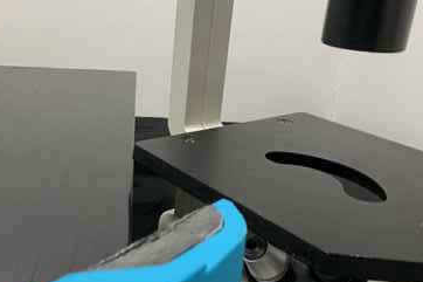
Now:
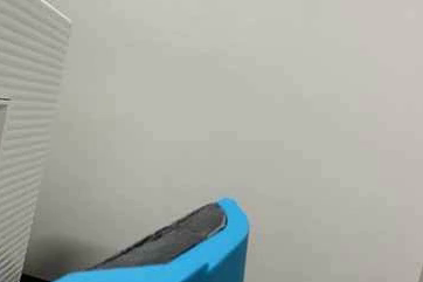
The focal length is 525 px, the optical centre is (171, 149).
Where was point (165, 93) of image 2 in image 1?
out of view
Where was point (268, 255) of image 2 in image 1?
[125, 26]
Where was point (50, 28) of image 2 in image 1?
out of view
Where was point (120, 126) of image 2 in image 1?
out of view
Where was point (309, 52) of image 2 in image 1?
out of view
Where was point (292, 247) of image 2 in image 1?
[147, 12]
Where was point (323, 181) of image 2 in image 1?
out of view
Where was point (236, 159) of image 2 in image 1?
out of view
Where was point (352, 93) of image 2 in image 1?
out of view
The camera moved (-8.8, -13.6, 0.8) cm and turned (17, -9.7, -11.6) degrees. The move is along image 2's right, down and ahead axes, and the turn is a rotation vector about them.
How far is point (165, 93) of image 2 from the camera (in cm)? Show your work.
In image 1: out of view, so can't triangulate
Depth ≈ 107.9 cm
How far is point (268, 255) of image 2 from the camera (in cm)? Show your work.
In image 1: (125, 26)
Lens distortion: small
With the camera's turn undone = (125, 26) rotated by (-17, 9.7, 11.6) degrees = (224, 186)
Parallax in y = 186 - 255 = -69 px
Pixels from centre = 186 - 149 = 37 px
Depth = (focal length × move down - pixels from centre × move ahead) / parallax = (525 × (-13.6) - 37 × 0.8) / (-69) = (-7140 - 29.6) / (-69) = -7169.6 / (-69) = 103.9 cm
